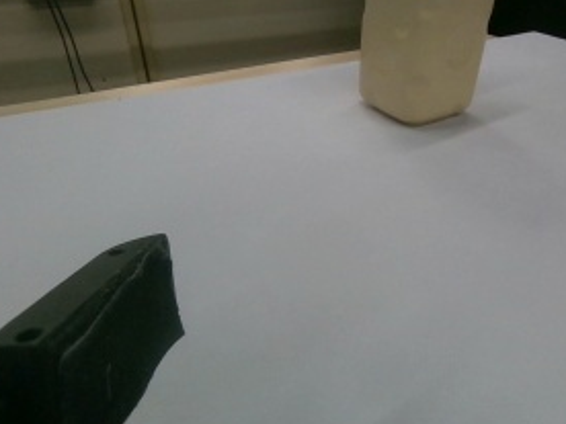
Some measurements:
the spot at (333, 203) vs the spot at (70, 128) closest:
the spot at (333, 203)
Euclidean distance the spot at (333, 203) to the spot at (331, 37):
167 cm
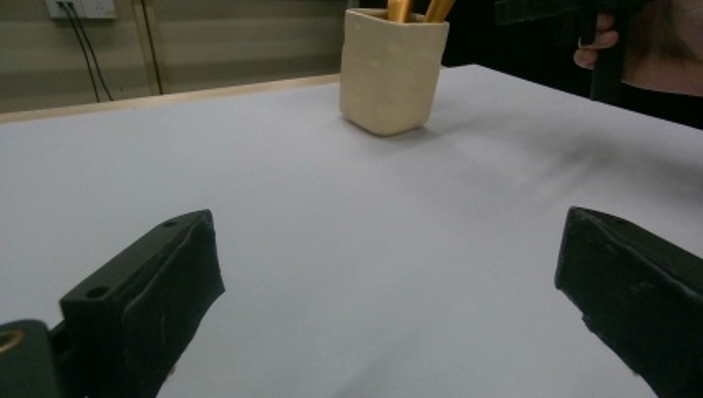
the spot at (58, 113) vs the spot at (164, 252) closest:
the spot at (164, 252)
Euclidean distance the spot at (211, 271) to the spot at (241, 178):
20 cm
